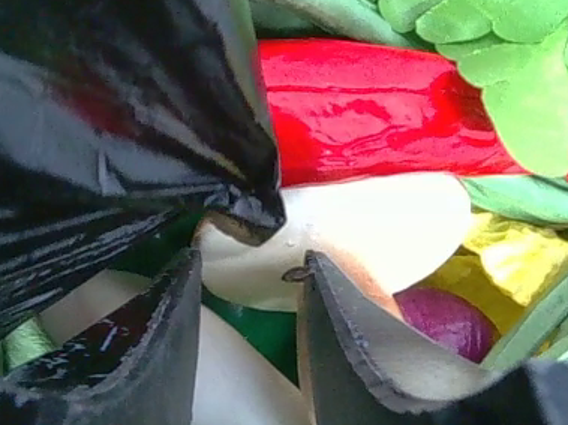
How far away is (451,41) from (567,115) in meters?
0.03

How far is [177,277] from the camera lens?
121 millimetres

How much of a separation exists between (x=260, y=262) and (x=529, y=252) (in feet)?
0.34

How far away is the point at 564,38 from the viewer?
127 mm

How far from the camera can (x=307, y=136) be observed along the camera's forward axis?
0.383 feet

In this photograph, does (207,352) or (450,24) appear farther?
(207,352)

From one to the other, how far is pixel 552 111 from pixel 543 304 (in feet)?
0.30

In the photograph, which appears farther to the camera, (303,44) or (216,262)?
(216,262)

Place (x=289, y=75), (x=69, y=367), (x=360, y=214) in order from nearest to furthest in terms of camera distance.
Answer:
(x=69, y=367) < (x=289, y=75) < (x=360, y=214)

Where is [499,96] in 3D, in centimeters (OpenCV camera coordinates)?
(4.4, -2.4, 12.0)

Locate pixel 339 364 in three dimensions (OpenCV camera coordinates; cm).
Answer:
(0.8, 2.2, 8.8)

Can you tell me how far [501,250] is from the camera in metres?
0.20

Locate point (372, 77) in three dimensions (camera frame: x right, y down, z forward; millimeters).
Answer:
(18, -28, 119)

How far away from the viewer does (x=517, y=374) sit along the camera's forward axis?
0.04 metres

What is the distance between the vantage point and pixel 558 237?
0.671 ft

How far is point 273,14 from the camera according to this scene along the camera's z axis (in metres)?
0.12

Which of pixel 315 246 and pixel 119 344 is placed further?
pixel 315 246

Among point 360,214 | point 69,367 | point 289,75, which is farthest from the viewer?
point 360,214

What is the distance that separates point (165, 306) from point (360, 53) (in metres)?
0.06

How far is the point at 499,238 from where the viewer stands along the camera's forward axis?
0.20 meters

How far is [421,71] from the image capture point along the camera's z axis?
0.12 meters

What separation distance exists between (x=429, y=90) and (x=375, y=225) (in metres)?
0.04
